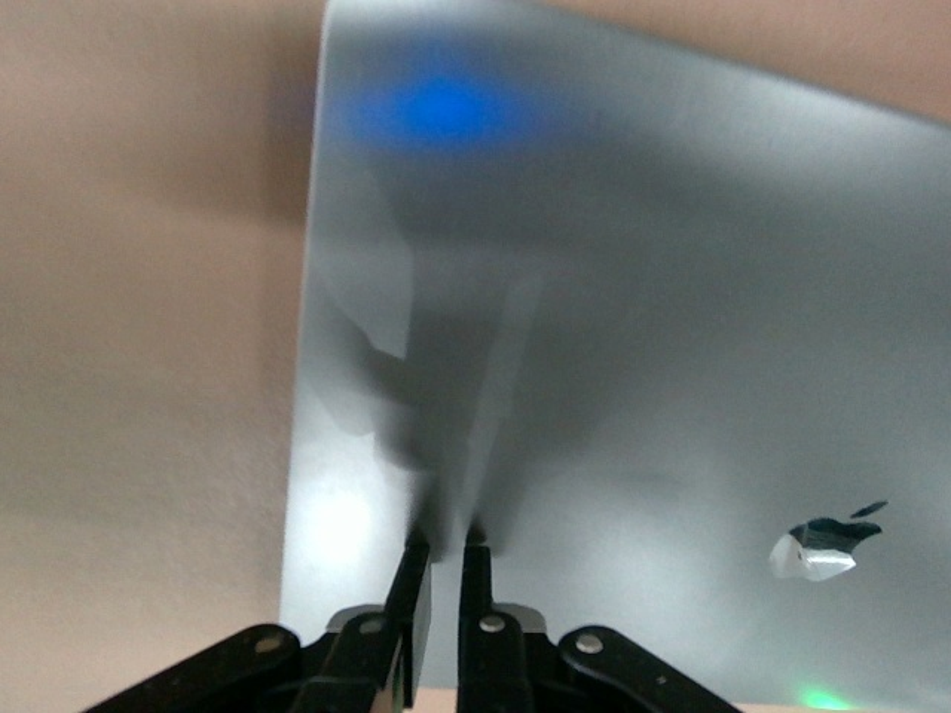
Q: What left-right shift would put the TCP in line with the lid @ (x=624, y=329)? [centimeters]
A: 4.2 centimeters to the right or so.
